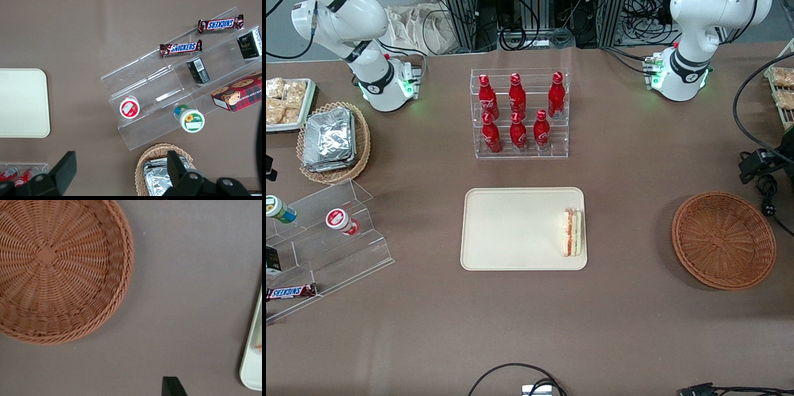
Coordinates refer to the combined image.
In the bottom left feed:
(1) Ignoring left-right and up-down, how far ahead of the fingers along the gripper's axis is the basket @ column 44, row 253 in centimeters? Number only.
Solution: 39.0
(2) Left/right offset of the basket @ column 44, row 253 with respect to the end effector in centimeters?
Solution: left by 7.9
